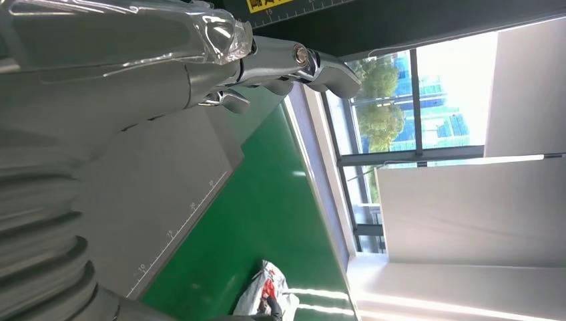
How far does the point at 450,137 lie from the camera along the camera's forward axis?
256.3cm

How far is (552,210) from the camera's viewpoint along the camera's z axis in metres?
2.285

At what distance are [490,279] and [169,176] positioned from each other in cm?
330.6

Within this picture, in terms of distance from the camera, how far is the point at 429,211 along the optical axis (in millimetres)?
2679

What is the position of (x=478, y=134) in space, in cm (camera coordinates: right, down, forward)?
(167.3, -25.2, 246.4)

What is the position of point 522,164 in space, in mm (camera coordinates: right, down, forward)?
(1836, 7, 2196)

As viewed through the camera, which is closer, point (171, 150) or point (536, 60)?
point (171, 150)

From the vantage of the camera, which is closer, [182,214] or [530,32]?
[182,214]

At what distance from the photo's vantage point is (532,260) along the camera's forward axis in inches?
100.63

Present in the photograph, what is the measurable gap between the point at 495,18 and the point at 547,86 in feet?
7.507

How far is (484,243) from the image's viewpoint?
2.633 metres

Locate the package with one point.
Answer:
[267,294]

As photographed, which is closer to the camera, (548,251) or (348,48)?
(348,48)

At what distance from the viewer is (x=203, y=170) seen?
40.8cm

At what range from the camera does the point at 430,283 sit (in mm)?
2854

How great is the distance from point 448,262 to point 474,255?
24.9cm

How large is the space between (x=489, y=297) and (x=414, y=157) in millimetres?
1417

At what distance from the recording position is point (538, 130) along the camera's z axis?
2039mm
